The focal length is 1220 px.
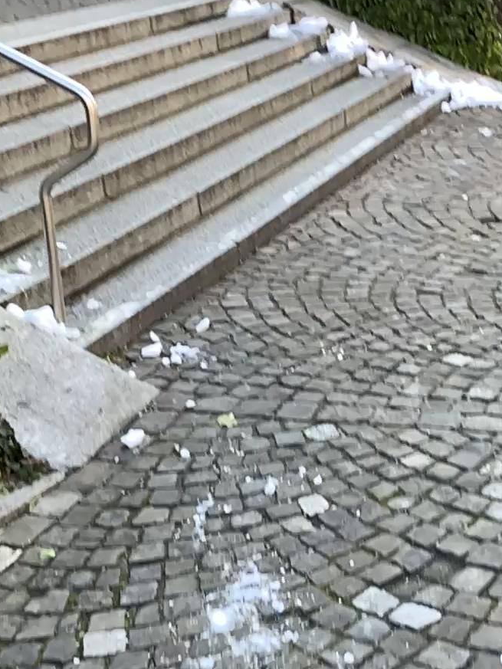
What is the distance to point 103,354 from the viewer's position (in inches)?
181

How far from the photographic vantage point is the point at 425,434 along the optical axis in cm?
379

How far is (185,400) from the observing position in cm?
421

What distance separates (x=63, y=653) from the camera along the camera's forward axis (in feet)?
9.38

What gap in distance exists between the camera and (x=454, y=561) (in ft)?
10.0

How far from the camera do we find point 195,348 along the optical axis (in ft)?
15.2

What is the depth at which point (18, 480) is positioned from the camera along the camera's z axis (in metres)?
3.67

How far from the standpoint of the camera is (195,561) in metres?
3.19

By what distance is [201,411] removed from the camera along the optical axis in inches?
162
